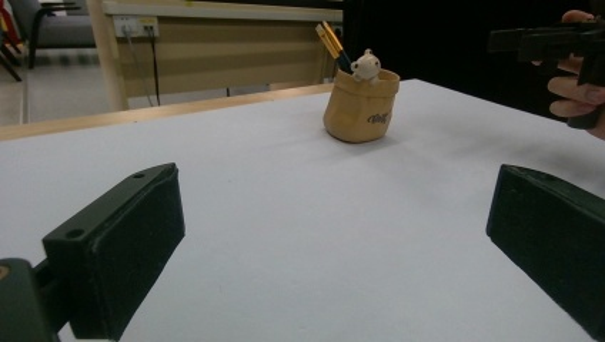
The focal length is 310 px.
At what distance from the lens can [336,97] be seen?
14.55 inches

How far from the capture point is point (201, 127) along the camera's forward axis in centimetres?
37.9

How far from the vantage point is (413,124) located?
1.489ft

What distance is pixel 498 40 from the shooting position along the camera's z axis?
32.5cm

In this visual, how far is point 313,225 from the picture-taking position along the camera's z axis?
0.24 m

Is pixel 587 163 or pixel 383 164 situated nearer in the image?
pixel 383 164

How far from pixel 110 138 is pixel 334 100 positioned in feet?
0.83

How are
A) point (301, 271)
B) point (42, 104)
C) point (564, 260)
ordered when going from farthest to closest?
point (42, 104) → point (301, 271) → point (564, 260)

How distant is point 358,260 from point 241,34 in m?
1.64

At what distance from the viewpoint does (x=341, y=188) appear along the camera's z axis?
0.29 m

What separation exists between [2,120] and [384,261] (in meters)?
2.50

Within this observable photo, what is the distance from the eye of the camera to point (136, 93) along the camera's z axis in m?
1.45

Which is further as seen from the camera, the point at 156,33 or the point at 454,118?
the point at 156,33

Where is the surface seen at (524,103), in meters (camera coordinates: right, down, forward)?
(0.708, -0.217, 0.979)

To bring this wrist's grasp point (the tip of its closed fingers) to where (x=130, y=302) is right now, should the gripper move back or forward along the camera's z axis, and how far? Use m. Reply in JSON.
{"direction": "back", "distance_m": 0.044}

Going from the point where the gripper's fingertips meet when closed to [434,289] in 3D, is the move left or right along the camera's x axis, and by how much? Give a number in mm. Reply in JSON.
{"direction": "right", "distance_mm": 75}

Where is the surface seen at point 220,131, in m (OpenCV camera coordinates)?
(-0.099, -0.047, 0.373)

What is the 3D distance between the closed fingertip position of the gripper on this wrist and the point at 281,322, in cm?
10.1

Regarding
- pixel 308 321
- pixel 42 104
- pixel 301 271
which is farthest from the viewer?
pixel 42 104

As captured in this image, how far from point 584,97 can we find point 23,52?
424.8 cm

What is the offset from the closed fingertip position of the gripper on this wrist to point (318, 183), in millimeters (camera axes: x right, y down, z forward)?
(6, 9, 185)

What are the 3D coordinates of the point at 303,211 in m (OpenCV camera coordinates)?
(0.001, 0.033, 0.255)

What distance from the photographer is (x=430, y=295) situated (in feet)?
0.64

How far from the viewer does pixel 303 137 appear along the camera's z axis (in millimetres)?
380

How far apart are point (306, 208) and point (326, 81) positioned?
1926mm

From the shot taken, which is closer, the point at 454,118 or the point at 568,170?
the point at 568,170
